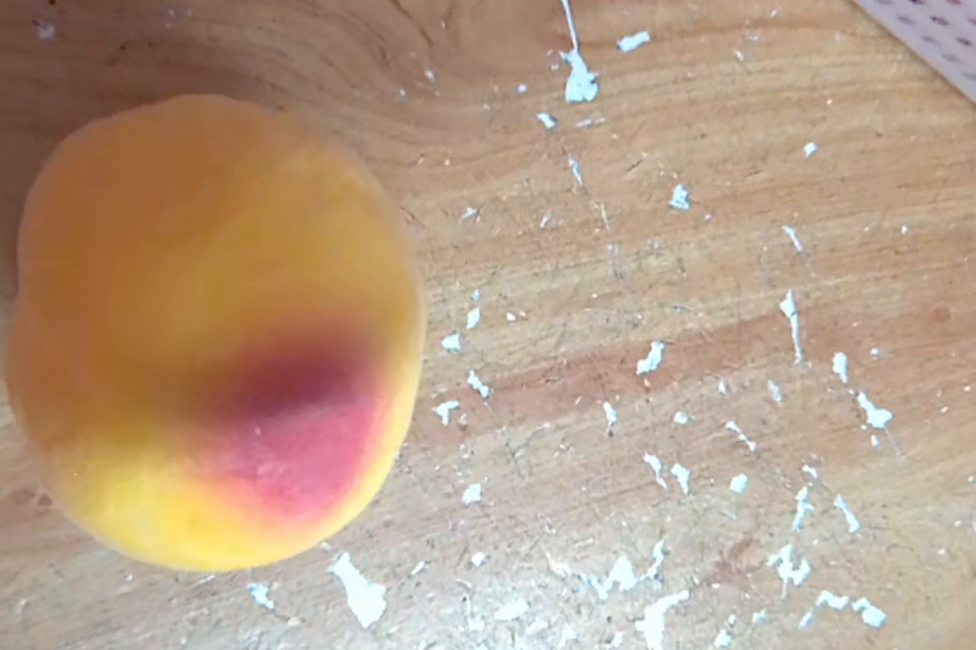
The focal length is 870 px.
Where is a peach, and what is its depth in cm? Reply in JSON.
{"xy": [216, 315], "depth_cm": 13.2}
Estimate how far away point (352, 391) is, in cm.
14.7
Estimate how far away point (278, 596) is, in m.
0.215
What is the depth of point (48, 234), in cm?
14.1
